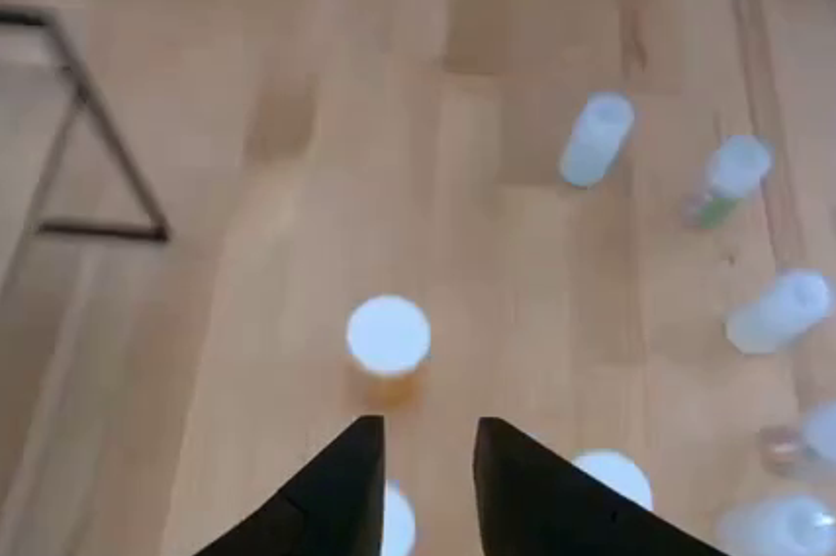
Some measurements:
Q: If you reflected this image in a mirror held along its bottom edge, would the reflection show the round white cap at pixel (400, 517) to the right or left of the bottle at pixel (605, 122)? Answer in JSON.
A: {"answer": "left"}
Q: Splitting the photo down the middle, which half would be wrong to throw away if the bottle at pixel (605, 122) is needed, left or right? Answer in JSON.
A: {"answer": "right"}
